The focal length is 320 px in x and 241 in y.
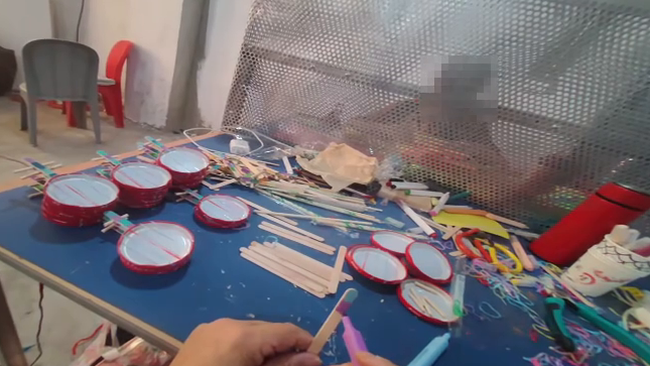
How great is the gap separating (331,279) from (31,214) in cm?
35.8

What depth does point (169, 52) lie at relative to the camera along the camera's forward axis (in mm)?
2112

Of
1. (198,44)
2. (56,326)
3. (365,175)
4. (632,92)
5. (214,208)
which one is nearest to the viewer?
(214,208)

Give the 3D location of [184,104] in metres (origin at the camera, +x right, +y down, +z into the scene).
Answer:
(-1.156, -0.857, 2.472)

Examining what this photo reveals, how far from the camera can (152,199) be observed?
0.385m

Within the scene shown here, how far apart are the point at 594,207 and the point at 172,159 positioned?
652mm

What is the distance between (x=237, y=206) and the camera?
0.430 m

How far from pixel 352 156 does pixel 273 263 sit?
1.198 ft

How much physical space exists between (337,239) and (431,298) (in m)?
0.144

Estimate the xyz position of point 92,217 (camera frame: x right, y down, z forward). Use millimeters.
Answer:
(-258, 52, 319)

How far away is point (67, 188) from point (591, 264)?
2.372 ft

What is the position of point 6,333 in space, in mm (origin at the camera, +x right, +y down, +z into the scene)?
(-537, 338, 461)

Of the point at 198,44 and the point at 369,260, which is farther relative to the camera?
the point at 198,44

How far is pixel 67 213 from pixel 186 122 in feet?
8.416

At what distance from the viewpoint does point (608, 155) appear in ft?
4.687

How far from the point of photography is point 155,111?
8.235ft

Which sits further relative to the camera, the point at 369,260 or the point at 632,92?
the point at 632,92

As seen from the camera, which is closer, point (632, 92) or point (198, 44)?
point (632, 92)

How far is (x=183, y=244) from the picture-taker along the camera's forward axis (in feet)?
1.009

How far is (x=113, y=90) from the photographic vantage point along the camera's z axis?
2.161m

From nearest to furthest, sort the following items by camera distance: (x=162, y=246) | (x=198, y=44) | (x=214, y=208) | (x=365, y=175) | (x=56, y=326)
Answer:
1. (x=162, y=246)
2. (x=214, y=208)
3. (x=365, y=175)
4. (x=56, y=326)
5. (x=198, y=44)

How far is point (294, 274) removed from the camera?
36.2 centimetres

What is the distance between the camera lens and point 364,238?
0.486m
